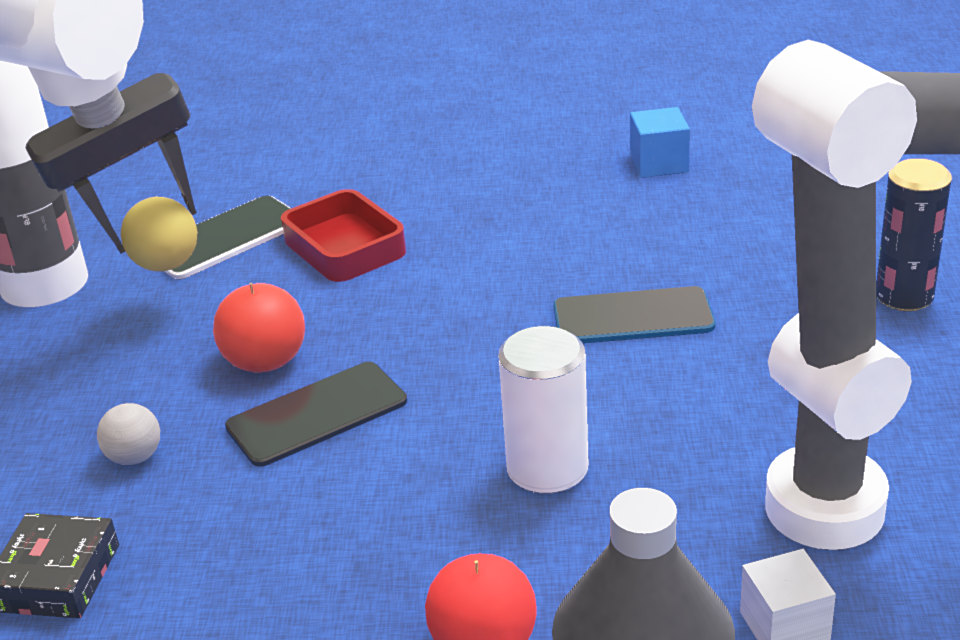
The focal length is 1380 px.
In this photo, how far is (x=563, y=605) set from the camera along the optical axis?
0.674 meters

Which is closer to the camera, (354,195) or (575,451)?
(575,451)

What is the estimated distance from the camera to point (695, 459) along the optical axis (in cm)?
112.1

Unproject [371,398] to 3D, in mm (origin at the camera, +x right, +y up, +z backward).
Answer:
(-94, -68, -1203)

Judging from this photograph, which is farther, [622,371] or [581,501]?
[622,371]

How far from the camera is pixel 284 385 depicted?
1.241 meters

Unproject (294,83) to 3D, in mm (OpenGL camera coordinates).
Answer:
(-237, 302, -1769)

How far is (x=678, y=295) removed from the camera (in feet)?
4.272

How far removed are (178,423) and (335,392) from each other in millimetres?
139

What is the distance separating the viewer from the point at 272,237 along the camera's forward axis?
57.10 inches

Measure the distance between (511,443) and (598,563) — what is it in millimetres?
437

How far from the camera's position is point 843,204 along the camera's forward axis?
867 mm

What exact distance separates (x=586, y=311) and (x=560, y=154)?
12.90 inches

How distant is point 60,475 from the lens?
1158mm

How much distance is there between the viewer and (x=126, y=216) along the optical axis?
4.211 feet

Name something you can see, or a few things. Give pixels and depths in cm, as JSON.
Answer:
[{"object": "phone", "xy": [314, 413], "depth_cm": 119.1}]

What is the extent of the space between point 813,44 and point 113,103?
599mm

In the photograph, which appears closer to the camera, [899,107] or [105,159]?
[899,107]
